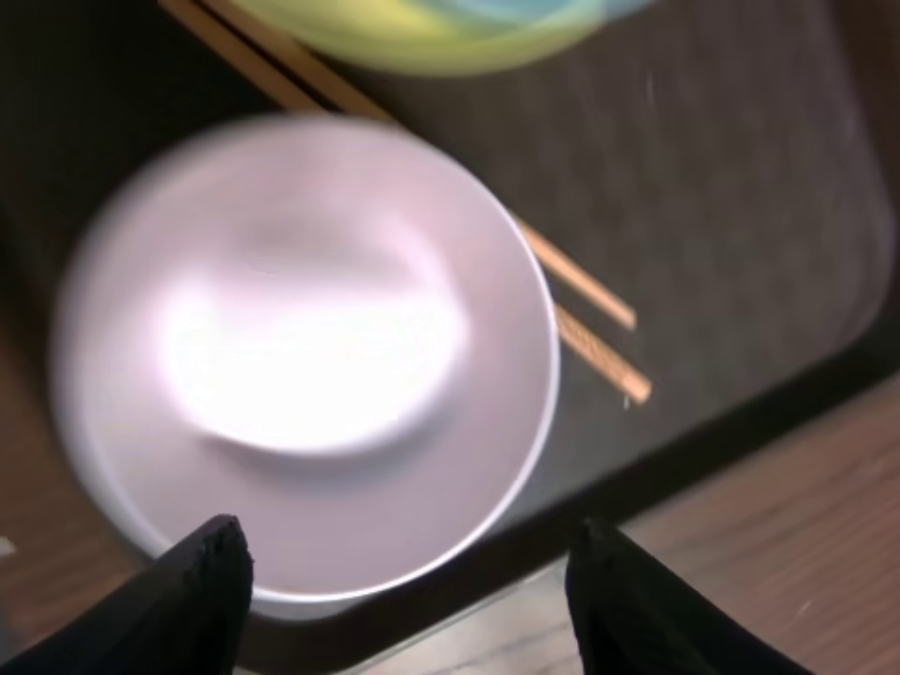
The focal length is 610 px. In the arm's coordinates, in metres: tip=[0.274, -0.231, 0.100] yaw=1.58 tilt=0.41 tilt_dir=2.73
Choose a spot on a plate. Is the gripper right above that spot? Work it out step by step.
Plate: pixel (308, 347)
Spot straight below the gripper: (343, 416)
Offset right in the image: about -0.011 m
Offset up in the image: about 0.022 m
Image right, in the arm's axes = (cos(yaw), sin(yaw)) = (cos(1.58), sin(1.58)) = (-0.009, 1.000)
Image up, in the arm's axes = (-sin(yaw), cos(yaw)) = (-1.000, -0.009)
Move = offset right * image right + offset up * image up = -0.011 * (-0.009, 1.000) + 0.022 * (-1.000, -0.009) = (-0.022, -0.011) m
Goal = tip + move = (0.274, -0.231) + (-0.022, -0.011) = (0.252, -0.242) m
Length of the move = sqrt((-0.022)^2 + (-0.011)^2) = 0.025 m
Lined up (within 0.02 m)? 0.025 >= 0.02, so no
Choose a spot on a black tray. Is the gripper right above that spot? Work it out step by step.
Black tray: pixel (720, 167)
Spot straight below the gripper: (343, 416)
Offset right in the image: about 0.132 m
Offset up in the image: about 0.085 m
Image right, in the arm's axes = (cos(yaw), sin(yaw)) = (cos(1.58), sin(1.58)) = (-0.009, 1.000)
Image up, in the arm's axes = (-sin(yaw), cos(yaw)) = (-1.000, -0.009)
Move = offset right * image right + offset up * image up = 0.132 * (-0.009, 1.000) + 0.085 * (-1.000, -0.009) = (-0.086, 0.131) m
Goal = tip + move = (0.274, -0.231) + (-0.086, 0.131) = (0.188, -0.100) m
Length of the move = sqrt((-0.086)^2 + 0.131^2) = 0.157 m
Lined up (within 0.02 m)? 0.157 >= 0.02, so no
